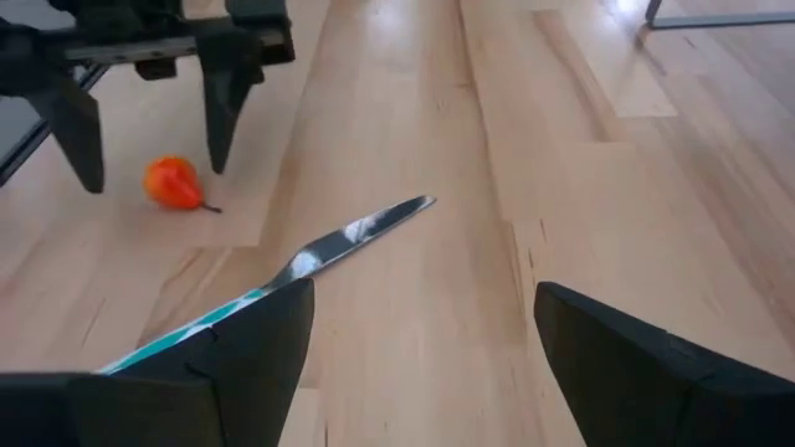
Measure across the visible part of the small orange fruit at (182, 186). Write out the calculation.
True span ≈ 3.0 cm
Opposite edges: (181, 207), (184, 159)
Span in the image = √((184 − 181)² + (207 − 159)²) = 48 px
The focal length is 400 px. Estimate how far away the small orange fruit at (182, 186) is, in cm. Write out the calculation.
Distance = focal length × true span / span in the image = 400 × 3.0 / 48 = 25.0 cm
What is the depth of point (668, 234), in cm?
21.6
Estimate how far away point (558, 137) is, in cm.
27.1
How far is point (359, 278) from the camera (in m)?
0.211
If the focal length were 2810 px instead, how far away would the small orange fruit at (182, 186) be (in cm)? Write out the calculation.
Distance = focal length × true span / span in the image = 2810 × 3.0 / 48 = 175.6 cm
